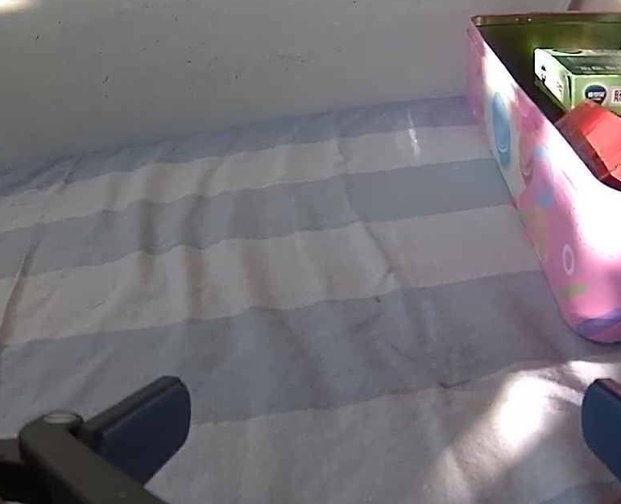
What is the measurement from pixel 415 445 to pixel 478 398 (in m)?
0.032

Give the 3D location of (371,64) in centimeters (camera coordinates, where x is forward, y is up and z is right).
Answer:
(47.3, 15.3, 4.8)

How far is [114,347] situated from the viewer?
0.912ft

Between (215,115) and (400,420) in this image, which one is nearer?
(400,420)

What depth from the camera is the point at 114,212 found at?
38.7cm

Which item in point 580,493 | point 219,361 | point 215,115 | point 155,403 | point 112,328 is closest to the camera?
point 155,403

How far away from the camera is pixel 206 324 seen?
283 millimetres

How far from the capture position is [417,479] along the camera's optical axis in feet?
0.652

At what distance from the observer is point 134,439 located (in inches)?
4.33

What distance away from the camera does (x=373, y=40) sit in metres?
0.462

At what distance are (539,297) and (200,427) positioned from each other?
0.161m

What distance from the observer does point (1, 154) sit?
0.482 m

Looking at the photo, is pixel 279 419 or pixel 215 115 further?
pixel 215 115

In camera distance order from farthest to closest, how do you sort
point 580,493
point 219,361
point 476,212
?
point 476,212, point 219,361, point 580,493

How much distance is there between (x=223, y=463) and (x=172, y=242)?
16.0 cm

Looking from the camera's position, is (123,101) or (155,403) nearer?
(155,403)

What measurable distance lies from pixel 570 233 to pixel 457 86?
11.44 inches

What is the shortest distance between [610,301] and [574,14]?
319mm

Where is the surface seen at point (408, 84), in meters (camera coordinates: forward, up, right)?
(0.486, 0.140, 0.080)

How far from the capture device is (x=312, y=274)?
0.989ft

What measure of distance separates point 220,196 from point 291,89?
0.145m

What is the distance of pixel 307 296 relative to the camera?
0.289 metres

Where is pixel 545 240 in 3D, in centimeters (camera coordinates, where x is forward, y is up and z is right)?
(27.1, 0.5, 11.1)
